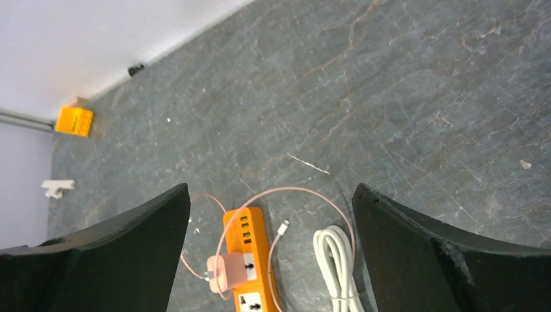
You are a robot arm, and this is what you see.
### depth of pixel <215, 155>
0.474 m

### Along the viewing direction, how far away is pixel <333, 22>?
0.407 m

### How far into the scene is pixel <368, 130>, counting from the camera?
0.356 m

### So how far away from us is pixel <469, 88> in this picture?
0.309 m

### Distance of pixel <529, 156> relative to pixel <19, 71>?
0.907 m

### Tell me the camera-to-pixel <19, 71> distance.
0.619 m

